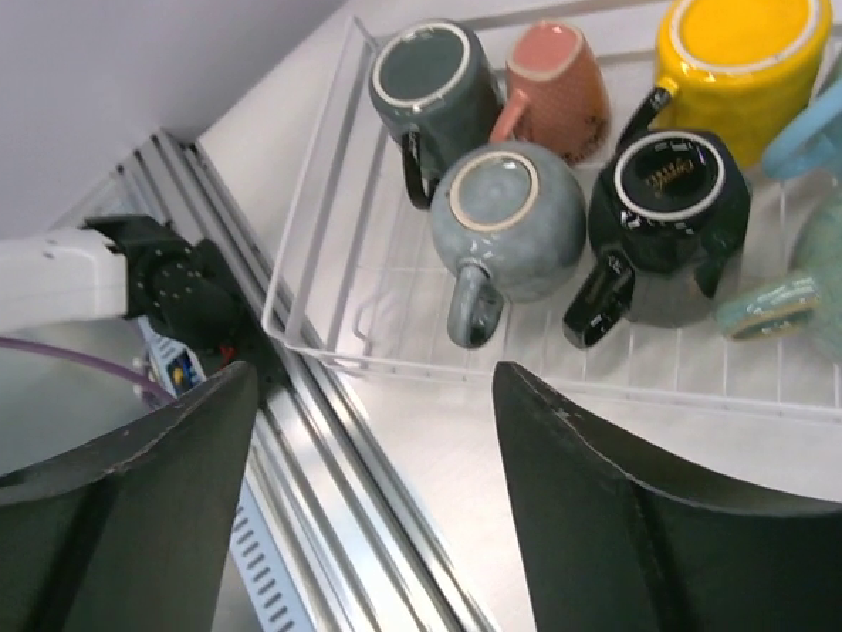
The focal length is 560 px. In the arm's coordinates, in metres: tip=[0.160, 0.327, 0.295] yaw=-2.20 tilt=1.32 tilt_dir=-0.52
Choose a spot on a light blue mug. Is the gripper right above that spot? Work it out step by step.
Light blue mug: pixel (808, 145)
Spot straight below the gripper: (542, 479)
Error right in the picture ≈ 0.182 m
Error up in the picture ≈ 0.162 m
Picture right, in the arm's axes = (cos(yaw), sin(yaw)) = (cos(-2.20), sin(-2.20)) = (-0.589, -0.808)
Picture up, in the arm's axes = (-sin(yaw), cos(yaw)) = (0.808, -0.589)
Move = error right * picture right + error up * picture up = 0.182 * (-0.589, -0.808) + 0.162 * (0.808, -0.589) = (0.024, -0.242) m
Target = tip + move = (0.160, 0.327) + (0.024, -0.242) = (0.184, 0.085) m
Length of the move = sqrt(0.024^2 + (-0.242)^2) = 0.243 m
Lined up (within 0.02 m)? 0.243 >= 0.02, so no
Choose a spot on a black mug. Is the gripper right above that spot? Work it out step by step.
Black mug: pixel (669, 202)
Spot straight below the gripper: (542, 479)
Error right in the picture ≈ 0.096 m
Error up in the picture ≈ 0.103 m
Picture right, in the arm's axes = (cos(yaw), sin(yaw)) = (cos(-2.20), sin(-2.20)) = (-0.589, -0.808)
Picture up, in the arm's axes = (-sin(yaw), cos(yaw)) = (0.808, -0.589)
Move = error right * picture right + error up * picture up = 0.096 * (-0.589, -0.808) + 0.103 * (0.808, -0.589) = (0.027, -0.138) m
Target = tip + move = (0.160, 0.327) + (0.027, -0.138) = (0.187, 0.189) m
Length of the move = sqrt(0.027^2 + (-0.138)^2) = 0.141 m
Lined up (within 0.02 m)? 0.141 >= 0.02, so no
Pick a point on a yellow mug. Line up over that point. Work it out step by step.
Yellow mug: pixel (743, 39)
Spot straight below the gripper: (542, 479)
Error right in the picture ≈ 0.153 m
Error up in the picture ≈ 0.203 m
Picture right, in the arm's axes = (cos(yaw), sin(yaw)) = (cos(-2.20), sin(-2.20)) = (-0.589, -0.808)
Picture up, in the arm's axes = (-sin(yaw), cos(yaw)) = (0.808, -0.589)
Move = error right * picture right + error up * picture up = 0.153 * (-0.589, -0.808) + 0.203 * (0.808, -0.589) = (0.074, -0.243) m
Target = tip + move = (0.160, 0.327) + (0.074, -0.243) = (0.234, 0.084) m
Length of the move = sqrt(0.074^2 + (-0.243)^2) = 0.254 m
Already lined up (within 0.02 m)? 0.254 >= 0.02, so no
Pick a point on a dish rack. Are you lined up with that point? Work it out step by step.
Dish rack: pixel (367, 284)
Spot straight below the gripper: (542, 479)
Error right in the picture ≈ -0.133 m
Error up in the picture ≈ 0.172 m
Picture right, in the arm's axes = (cos(yaw), sin(yaw)) = (cos(-2.20), sin(-2.20)) = (-0.589, -0.808)
Picture up, in the arm's axes = (-sin(yaw), cos(yaw)) = (0.808, -0.589)
Move = error right * picture right + error up * picture up = -0.133 * (-0.589, -0.808) + 0.172 * (0.808, -0.589) = (0.217, 0.006) m
Target = tip + move = (0.160, 0.327) + (0.217, 0.006) = (0.377, 0.333) m
Length of the move = sqrt(0.217^2 + 0.006^2) = 0.217 m
Lined up (within 0.02 m)? 0.217 >= 0.02, so no
